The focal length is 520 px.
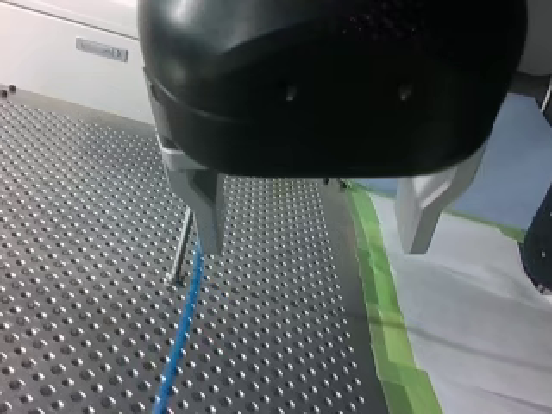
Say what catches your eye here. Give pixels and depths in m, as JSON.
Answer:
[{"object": "perforated metal table", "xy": [30, 259], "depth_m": 0.459}, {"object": "thin steel post", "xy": [181, 238], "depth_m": 0.474}]

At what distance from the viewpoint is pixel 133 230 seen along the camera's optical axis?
0.548 metres

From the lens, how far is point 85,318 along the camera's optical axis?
418mm

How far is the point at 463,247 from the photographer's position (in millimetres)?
777

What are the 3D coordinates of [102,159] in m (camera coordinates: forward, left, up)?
(0.679, 0.224, 0.061)

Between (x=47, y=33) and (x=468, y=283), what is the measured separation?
3.473 ft

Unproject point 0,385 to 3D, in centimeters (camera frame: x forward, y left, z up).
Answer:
(33.8, 17.9, -11.6)

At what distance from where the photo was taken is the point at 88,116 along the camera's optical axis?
0.794 meters

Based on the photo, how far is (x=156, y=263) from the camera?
50.8cm

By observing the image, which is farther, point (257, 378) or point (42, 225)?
point (42, 225)

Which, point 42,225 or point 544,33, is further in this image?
point 544,33

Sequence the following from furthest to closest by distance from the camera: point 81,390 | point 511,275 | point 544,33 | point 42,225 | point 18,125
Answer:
point 544,33, point 511,275, point 18,125, point 42,225, point 81,390

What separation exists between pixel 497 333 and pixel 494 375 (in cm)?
8.5

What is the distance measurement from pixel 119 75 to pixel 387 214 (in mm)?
780

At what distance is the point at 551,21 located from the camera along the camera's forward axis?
1.195m

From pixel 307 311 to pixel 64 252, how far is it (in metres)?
0.236

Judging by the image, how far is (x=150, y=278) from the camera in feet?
1.589

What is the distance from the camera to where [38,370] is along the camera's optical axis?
35.7cm
